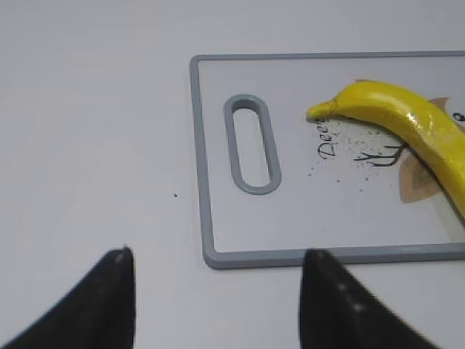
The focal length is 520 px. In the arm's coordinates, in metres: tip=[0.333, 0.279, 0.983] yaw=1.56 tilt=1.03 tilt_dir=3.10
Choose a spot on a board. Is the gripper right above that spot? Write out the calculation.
Board: at (216, 177)
Spot straight below the gripper: below the picture
Gap right in the picture ≈ 0.015 m
Gap up in the picture ≈ 0.193 m
Picture right, in the arm's axes = (cos(yaw), sin(yaw)) = (cos(1.56), sin(1.56)) = (0.011, 1.000)
Picture up, in the arm's axes = (-sin(yaw), cos(yaw)) = (-1.000, 0.011)
Move = gap right × picture right + gap up × picture up = 0.015 × (0.011, 1.000) + 0.193 × (-1.000, 0.011) = (-0.193, 0.017) m
Target = tip + move = (0.333, 0.279) + (-0.193, 0.017) = (0.140, 0.296) m
Length of the move = √((-0.193)² + 0.017²) = 0.194 m
Lined up (within 0.02 m)? 0.194 ≥ 0.02, so no
